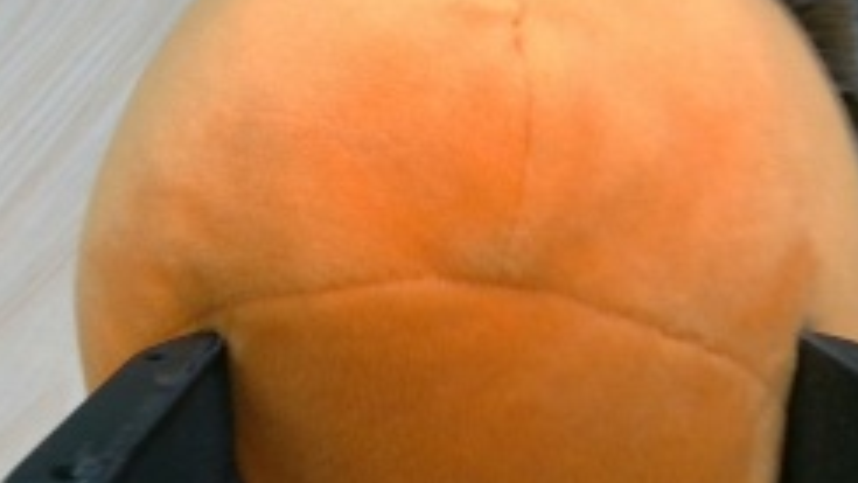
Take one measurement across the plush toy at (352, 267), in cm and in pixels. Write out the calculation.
Actual size: about 8.6 cm
Edges: (87, 227), (797, 336)
Size in the image = sqrt((797 - 87)^2 + (336 - 227)^2) = 718 px
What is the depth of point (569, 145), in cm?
8.0
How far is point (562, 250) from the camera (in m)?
0.079
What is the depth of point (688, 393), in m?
0.081
